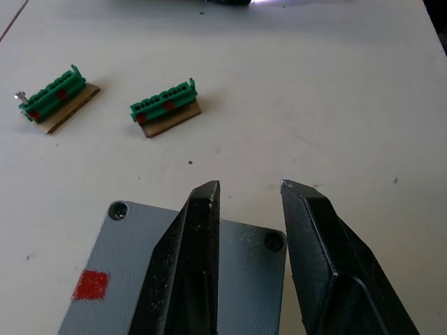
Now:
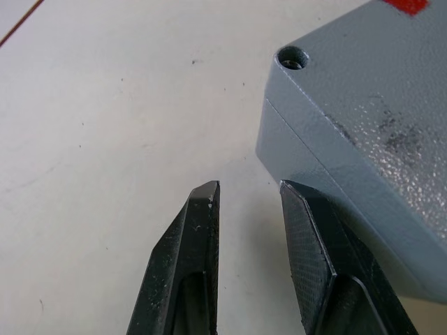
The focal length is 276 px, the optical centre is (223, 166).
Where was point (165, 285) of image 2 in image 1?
on the gripper
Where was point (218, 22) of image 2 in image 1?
[51, 206]
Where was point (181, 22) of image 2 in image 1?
[15, 215]
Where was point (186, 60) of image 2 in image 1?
[21, 257]
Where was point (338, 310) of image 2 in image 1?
on the gripper
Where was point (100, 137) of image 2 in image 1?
out of view
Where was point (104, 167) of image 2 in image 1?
out of view
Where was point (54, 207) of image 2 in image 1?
out of view
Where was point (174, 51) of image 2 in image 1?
[9, 251]
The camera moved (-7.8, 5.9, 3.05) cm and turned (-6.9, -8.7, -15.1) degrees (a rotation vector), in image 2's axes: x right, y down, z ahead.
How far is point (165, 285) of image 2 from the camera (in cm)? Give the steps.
Match in image 1: it moves with the camera, so can't triangulate
Depth ≈ 5.8 cm
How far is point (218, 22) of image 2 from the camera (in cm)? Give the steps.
Match in image 1: (51, 206)
Lens distortion: small
With the camera's turn undone = (51, 206) rotated by (6.9, 8.7, 15.1) degrees = (104, 134)
Disparity in x = 104 - 218 = -114 px
Pixels from centre = 104 - 223 = -119 px
Depth = (focal length * move right - pixels from centre * move ahead) / disparity = (276 * (-7.8) - (-119) * 3.05) / (-114) = (-2152.8 - (-362.95)) / (-114) = -1789.85 / (-114) = 15.7 cm
